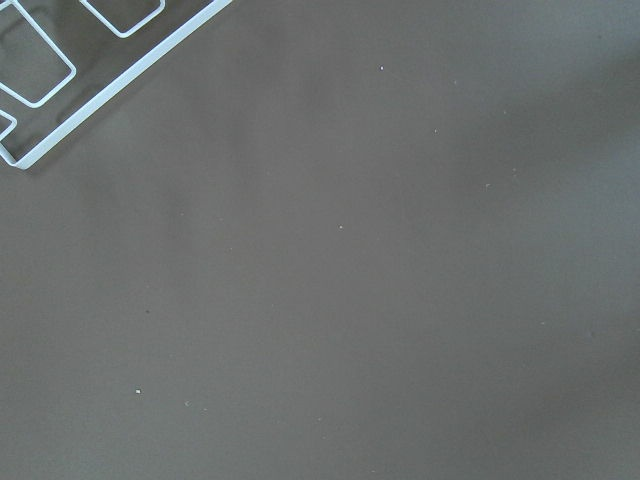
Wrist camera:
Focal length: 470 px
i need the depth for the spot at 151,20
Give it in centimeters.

36.9 centimeters

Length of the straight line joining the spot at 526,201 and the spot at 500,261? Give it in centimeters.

5.2 centimeters

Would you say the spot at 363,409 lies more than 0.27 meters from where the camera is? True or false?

true

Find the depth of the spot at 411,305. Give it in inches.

14.3 inches

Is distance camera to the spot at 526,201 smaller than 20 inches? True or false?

true

